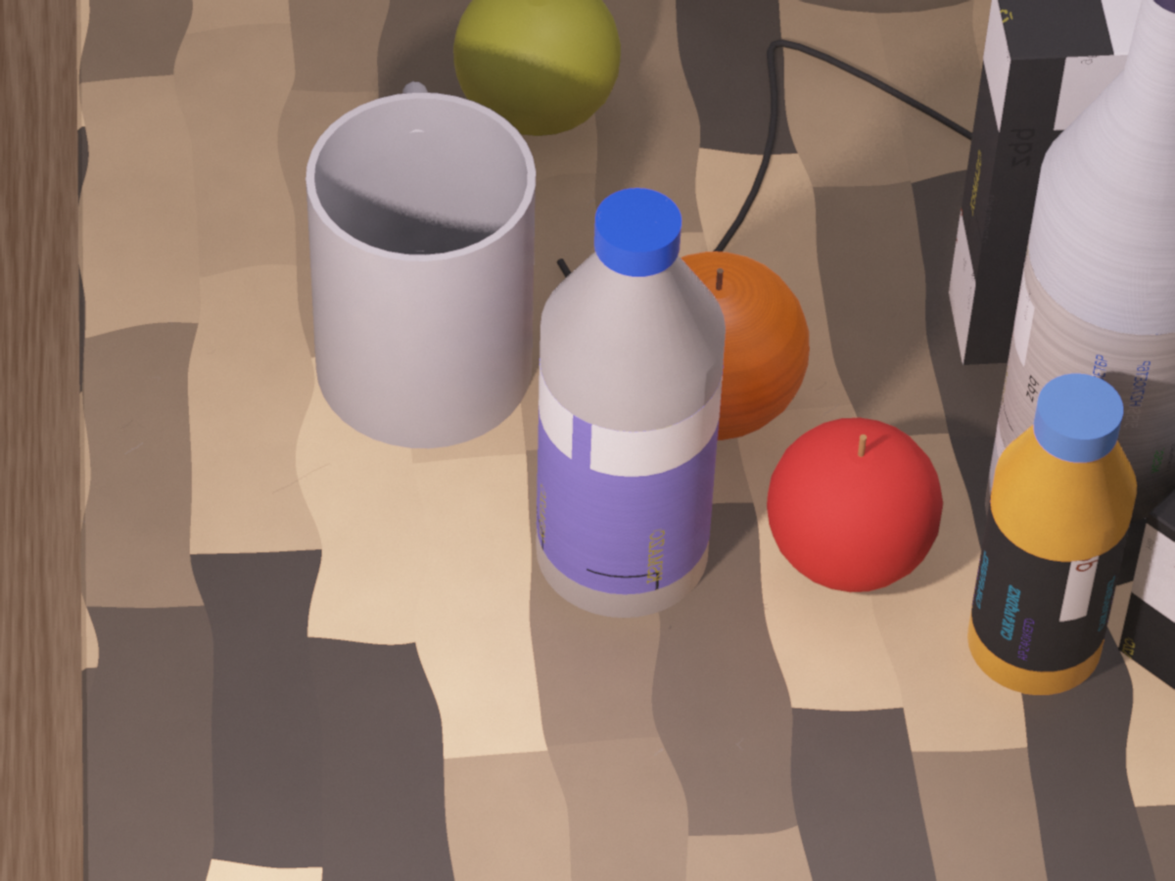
1. How far does the mug at (415, 313) lie from the point of view of this shot? Answer in a sentence.
The z-distance from the camera to the mug at (415, 313) is 142 centimeters.
2. Give me the range from the camera to the bottle at (629, 416). Answer in a sentence.
From the lens, the bottle at (629, 416) is about 134 centimeters away.
3. Is pixel (700, 840) more than 90 centimeters from where the picture was taken?
Yes
4. From the camera's point of view, is pixel (1012, 87) more than 300 centimeters away?
No
5. 300 centimeters: is pixel (532, 343) farther than that from the camera?
No
6. Report the depth value at pixel (1003, 365). Answer in a sentence.
Seen from the camera, pixel (1003, 365) lies at a depth of 152 centimeters.
7. How far from the camera would you say pixel (1036, 29) is? Answer in a sentence.
In this image, the depth of pixel (1036, 29) is roughly 139 centimeters.
